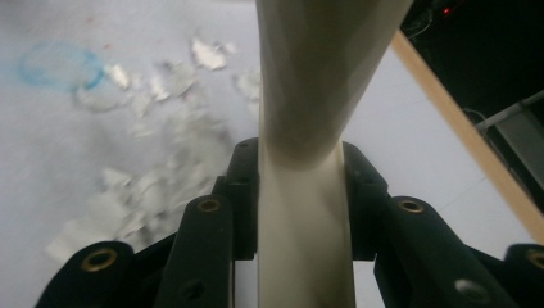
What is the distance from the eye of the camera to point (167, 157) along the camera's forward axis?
0.195 metres

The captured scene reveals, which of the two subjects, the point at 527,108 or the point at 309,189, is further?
the point at 527,108

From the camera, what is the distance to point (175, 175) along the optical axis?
0.624 ft

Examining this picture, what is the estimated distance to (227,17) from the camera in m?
0.292

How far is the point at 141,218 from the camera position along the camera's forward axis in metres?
0.170

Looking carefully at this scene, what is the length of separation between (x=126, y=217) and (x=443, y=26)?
1975 millimetres

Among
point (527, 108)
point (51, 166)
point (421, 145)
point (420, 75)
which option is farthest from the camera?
point (527, 108)

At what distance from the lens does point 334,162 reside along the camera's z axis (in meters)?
0.092

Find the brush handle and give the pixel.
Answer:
[302, 96]

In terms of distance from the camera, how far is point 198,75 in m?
0.240

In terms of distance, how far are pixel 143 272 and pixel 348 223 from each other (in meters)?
0.055

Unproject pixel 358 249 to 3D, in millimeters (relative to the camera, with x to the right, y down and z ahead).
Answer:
(26, 28, 82)

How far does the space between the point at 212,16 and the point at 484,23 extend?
1.722 metres

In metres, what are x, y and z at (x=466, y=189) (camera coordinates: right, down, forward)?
(0.221, 0.040, 0.314)

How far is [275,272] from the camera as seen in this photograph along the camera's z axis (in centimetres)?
7.4

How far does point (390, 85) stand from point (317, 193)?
0.317 m

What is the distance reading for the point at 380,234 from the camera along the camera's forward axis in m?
0.075

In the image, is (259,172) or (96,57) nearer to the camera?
(259,172)
